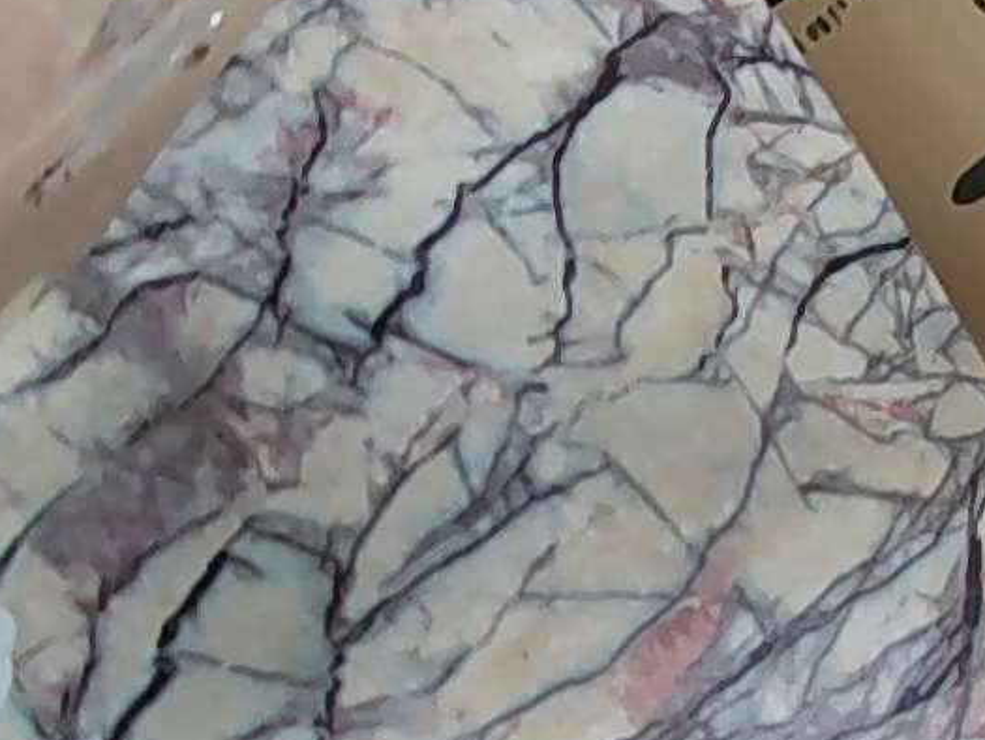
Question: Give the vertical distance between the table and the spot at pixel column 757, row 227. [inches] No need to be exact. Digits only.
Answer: 0

